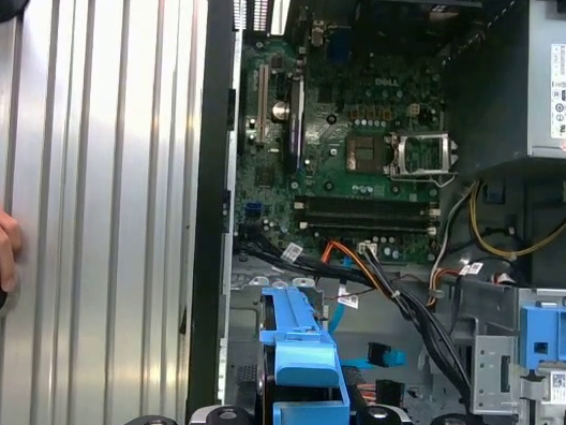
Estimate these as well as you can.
Can you tell me which is farther away, the spot at pixel (533, 302) or the green motherboard at (356, 165)?
A. the green motherboard at (356, 165)
B. the spot at pixel (533, 302)

A.

what is distance of the spot at pixel (211, 375) to the camera
A. 29.5 centimetres
B. 51.6 centimetres
C. 16.8 centimetres
D. 9.6 centimetres

A.

distance the spot at pixel (211, 375) and the green motherboard at (356, 165)
A. 18.6 centimetres
B. 27.7 centimetres
C. 41.0 centimetres

B.

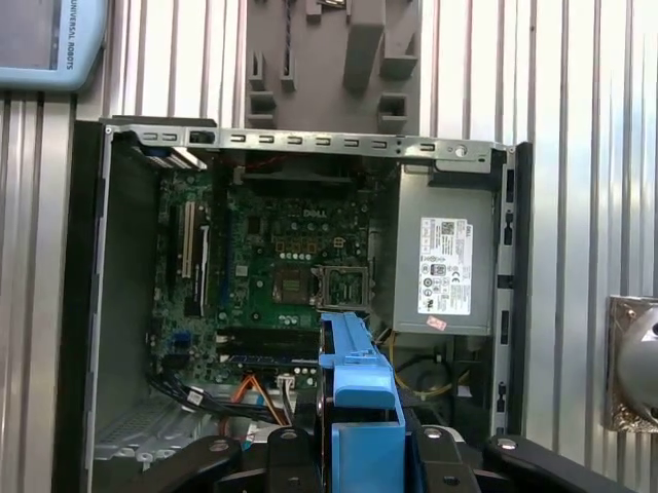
Can you tell me which is farther away, the spot at pixel (109, 282) or the disk at (360, 402)?
A. the spot at pixel (109, 282)
B. the disk at (360, 402)

A.

what is distance of the spot at pixel (334, 189) to the camera
A. 89.8 centimetres
B. 41.5 centimetres
C. 8.9 centimetres
D. 19.2 centimetres

B.

distance the spot at pixel (575, 39) and the disk at (360, 402)
A. 36.0 centimetres
B. 22.8 centimetres
C. 56.8 centimetres
D. 14.5 centimetres

C.

